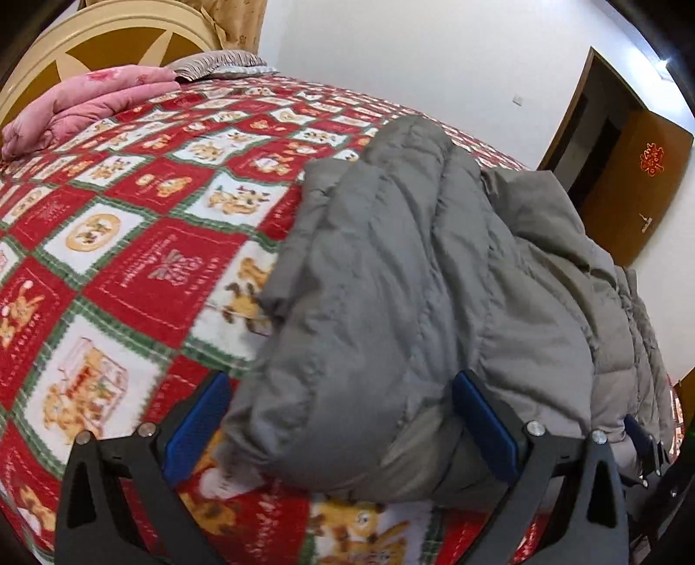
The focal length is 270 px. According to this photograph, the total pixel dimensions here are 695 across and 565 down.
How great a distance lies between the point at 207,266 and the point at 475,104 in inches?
92.01

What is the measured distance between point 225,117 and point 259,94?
0.906ft

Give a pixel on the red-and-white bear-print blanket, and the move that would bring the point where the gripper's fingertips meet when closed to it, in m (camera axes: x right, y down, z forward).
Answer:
(130, 244), offset (-0.147, -0.072, 0.013)

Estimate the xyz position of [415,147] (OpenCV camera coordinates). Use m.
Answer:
(0.048, -0.094, 0.145)

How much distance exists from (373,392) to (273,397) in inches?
1.23

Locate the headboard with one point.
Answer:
(57,48)

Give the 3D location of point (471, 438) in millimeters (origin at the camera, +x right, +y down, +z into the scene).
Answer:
(50, 54, 81)

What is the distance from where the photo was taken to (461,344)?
0.107m

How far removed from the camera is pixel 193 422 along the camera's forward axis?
71mm

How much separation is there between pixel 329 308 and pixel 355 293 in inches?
0.41

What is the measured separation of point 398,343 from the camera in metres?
0.093

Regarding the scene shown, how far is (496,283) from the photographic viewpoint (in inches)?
4.85

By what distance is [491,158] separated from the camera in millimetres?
705

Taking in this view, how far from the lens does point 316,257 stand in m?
0.090

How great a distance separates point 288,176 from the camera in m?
0.252

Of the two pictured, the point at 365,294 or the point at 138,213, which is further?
the point at 138,213

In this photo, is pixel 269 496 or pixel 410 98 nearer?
pixel 269 496

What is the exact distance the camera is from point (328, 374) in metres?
0.074

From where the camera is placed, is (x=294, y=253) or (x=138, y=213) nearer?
(x=294, y=253)
